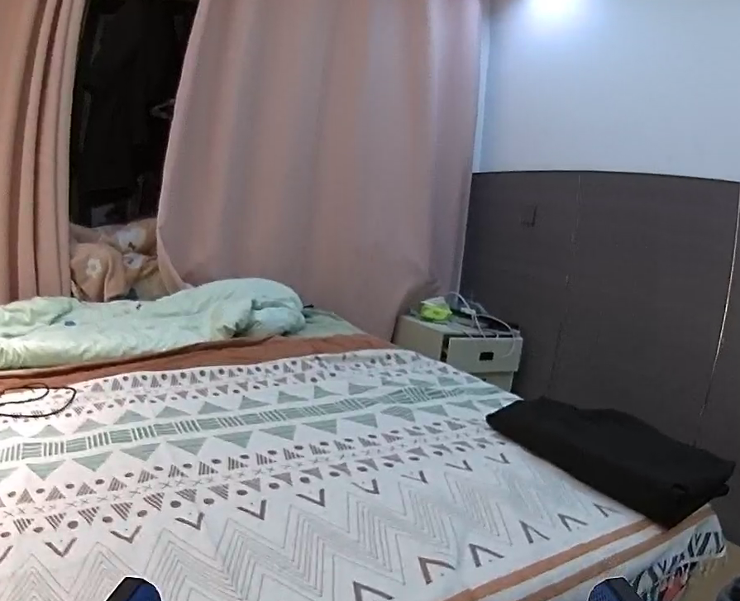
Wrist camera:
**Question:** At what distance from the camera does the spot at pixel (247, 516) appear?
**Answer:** Roughly 56.0 cm.

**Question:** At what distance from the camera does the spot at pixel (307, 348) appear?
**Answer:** Roughly 146.7 cm.

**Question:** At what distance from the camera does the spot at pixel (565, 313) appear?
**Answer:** Roughly 204.5 cm.

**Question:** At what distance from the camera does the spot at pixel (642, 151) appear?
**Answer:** Roughly 172.4 cm.

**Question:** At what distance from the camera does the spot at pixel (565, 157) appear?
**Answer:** Roughly 208.3 cm.

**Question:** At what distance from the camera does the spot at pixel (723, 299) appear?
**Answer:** Roughly 140.7 cm.

